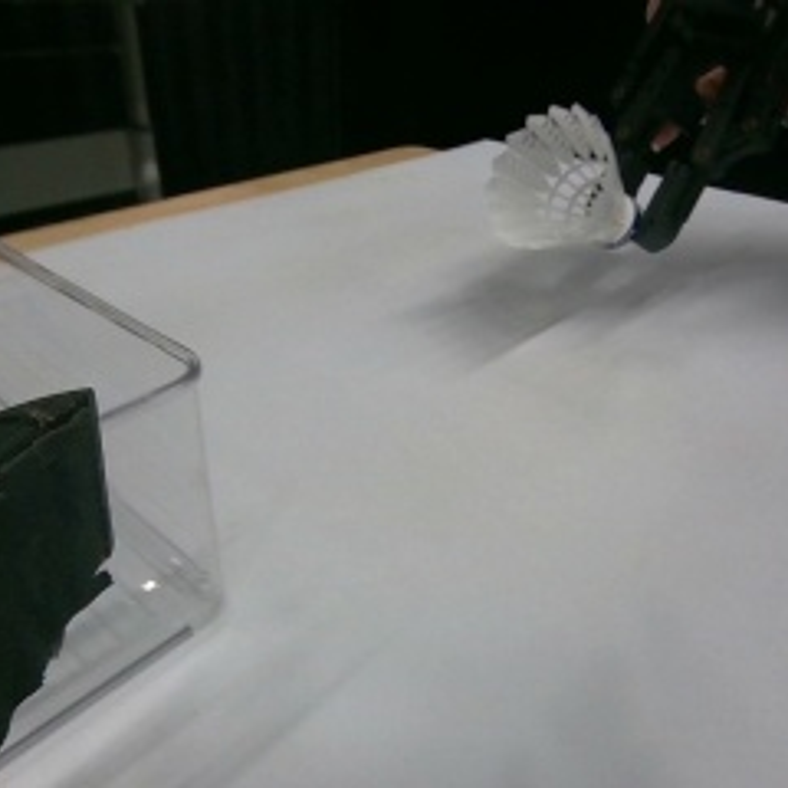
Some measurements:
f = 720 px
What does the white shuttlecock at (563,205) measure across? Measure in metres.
0.058 metres.

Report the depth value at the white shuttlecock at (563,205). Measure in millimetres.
330 millimetres.

